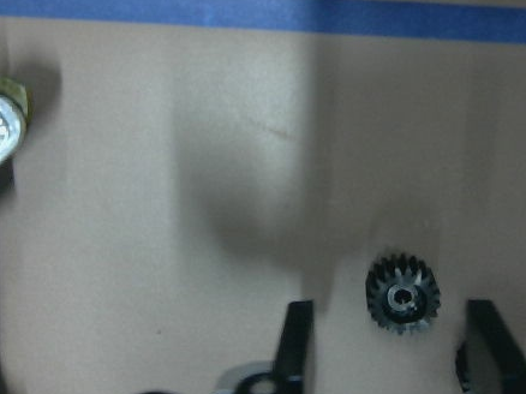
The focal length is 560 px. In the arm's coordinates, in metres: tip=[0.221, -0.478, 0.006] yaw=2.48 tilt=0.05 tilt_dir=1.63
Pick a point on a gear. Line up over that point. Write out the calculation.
Gear: pixel (402, 293)
Spot straight below the gripper: (387, 320)
Offset right in the image ≈ 0.005 m
Offset up in the image ≈ 0.009 m
Image right, in the arm's axes = (cos(yaw), sin(yaw)) = (cos(2.48), sin(2.48)) = (-0.789, 0.614)
Image up, in the arm's axes = (-sin(yaw), cos(yaw)) = (-0.614, -0.789)
Move = offset right * image right + offset up * image up = 0.005 * (-0.789, 0.614) + 0.009 * (-0.614, -0.789) = (-0.009, -0.004) m
New position = tip + move = (0.221, -0.478) + (-0.009, -0.004) = (0.212, -0.482) m
Length of the move = sqrt((-0.009)^2 + (-0.004)^2) = 0.010 m
Lined up already (within 0.02 m)? 0.010 < 0.02, so yes
